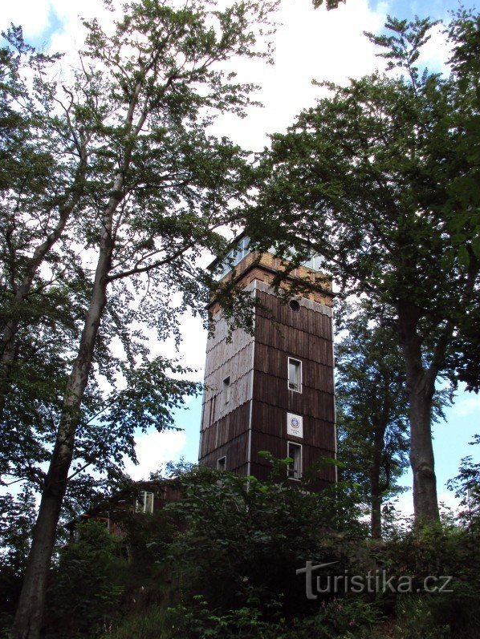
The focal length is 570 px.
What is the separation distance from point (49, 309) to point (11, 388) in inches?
175

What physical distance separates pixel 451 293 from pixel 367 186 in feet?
14.6

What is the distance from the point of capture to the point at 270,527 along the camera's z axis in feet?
29.4

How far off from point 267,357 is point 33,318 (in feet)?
46.3

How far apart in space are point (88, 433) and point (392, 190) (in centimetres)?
1097

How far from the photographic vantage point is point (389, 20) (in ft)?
56.6

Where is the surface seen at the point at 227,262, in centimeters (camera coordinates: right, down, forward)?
(-31, -141, 1419)

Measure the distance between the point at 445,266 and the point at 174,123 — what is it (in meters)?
11.3

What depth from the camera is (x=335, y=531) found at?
9.05m

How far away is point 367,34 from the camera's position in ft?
58.5

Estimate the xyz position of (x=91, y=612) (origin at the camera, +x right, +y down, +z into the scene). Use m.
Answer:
(-2.54, 5.00, 9.69)

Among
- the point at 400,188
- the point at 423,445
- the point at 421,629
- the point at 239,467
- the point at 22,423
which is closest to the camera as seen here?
the point at 421,629

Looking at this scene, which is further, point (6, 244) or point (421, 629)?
point (6, 244)

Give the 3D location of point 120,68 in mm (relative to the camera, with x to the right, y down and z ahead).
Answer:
(-3111, -6554, 15026)

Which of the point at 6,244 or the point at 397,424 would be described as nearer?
the point at 6,244

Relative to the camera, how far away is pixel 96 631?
9.08 metres

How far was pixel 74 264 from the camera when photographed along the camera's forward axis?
14285 mm

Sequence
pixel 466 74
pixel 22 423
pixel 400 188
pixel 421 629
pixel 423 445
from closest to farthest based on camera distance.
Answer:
pixel 466 74 → pixel 421 629 → pixel 22 423 → pixel 423 445 → pixel 400 188

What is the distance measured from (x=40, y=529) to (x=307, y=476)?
14.8 ft

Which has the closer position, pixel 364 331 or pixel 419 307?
pixel 419 307

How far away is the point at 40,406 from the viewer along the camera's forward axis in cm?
1039

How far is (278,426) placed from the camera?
2493 cm

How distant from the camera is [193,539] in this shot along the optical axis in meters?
9.59
